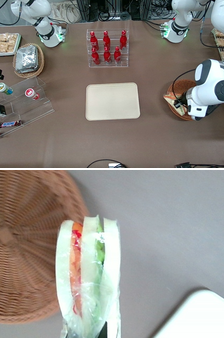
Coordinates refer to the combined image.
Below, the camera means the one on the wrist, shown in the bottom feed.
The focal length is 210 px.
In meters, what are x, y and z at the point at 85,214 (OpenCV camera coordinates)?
(-0.038, -0.056, 0.294)

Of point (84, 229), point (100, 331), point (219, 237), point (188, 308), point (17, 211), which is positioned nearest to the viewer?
point (100, 331)

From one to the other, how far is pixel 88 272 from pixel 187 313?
0.306 metres

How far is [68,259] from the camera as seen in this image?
16.0cm

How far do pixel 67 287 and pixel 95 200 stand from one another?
216 millimetres

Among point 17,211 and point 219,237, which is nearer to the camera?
point 17,211

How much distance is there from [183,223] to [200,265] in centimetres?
8.2

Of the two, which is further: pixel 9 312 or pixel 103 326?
pixel 9 312

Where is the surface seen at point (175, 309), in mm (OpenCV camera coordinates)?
(122, 107, 391)

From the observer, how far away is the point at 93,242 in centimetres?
16.0

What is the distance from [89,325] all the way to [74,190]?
0.203m

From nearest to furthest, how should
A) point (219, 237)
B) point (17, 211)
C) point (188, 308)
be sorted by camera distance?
point (17, 211) → point (219, 237) → point (188, 308)

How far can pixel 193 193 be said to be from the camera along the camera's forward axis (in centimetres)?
33.4

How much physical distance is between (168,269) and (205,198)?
0.428 ft

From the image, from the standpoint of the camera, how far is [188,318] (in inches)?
15.49

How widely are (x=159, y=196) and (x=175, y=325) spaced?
246 millimetres

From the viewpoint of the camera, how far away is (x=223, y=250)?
359 mm

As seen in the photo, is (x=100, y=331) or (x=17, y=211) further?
(x=17, y=211)

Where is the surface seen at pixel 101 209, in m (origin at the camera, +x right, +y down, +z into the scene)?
(-0.017, -0.073, 0.339)

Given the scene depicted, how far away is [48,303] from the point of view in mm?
334

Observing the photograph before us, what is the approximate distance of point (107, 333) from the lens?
0.135m

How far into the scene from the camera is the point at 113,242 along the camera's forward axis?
0.540 ft

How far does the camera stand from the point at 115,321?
16.4 cm
